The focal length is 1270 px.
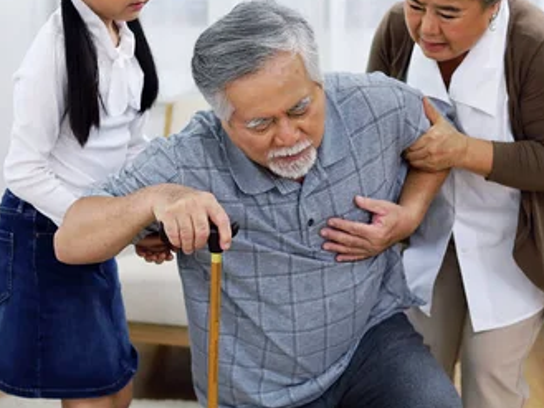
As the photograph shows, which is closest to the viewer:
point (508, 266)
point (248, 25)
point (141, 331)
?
point (248, 25)

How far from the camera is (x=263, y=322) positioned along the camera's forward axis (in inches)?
89.6

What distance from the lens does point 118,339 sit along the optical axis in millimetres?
2325

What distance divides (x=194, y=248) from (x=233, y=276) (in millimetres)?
317

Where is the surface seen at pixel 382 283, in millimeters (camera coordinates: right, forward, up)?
(211, 2429, -152)

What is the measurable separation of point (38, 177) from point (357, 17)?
2.15m

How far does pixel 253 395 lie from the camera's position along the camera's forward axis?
2330mm

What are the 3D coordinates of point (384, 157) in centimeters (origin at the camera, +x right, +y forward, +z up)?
(20, 229, 8)

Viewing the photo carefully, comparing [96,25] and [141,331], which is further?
[141,331]

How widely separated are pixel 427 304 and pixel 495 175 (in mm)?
327

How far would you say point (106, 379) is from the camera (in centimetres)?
227

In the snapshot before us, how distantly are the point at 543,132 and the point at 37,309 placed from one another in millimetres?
962

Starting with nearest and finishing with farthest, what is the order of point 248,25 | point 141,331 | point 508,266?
point 248,25, point 508,266, point 141,331

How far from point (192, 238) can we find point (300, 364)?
0.47 meters

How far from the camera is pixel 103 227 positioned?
206 cm

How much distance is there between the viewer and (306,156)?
6.99 feet

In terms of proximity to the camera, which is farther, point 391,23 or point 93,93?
point 391,23

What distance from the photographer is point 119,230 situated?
2.05 metres

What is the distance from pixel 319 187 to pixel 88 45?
1.55ft

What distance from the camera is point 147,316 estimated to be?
3.40 metres

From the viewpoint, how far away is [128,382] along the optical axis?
2360mm

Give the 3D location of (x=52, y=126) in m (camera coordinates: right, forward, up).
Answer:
(-0.38, 2.15, 0.13)

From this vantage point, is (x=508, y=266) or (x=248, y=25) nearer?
(x=248, y=25)
